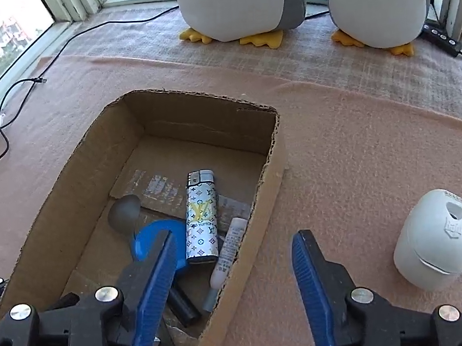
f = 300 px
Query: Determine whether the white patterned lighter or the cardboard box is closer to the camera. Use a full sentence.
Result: Between the cardboard box and the white patterned lighter, the nearer to the camera turns out to be the white patterned lighter.
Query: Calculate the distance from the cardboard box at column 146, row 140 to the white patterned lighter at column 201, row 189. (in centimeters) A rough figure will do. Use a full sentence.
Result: The segment joining the cardboard box at column 146, row 140 and the white patterned lighter at column 201, row 189 has a length of 10 centimetres.
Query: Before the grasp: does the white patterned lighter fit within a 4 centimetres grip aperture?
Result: yes
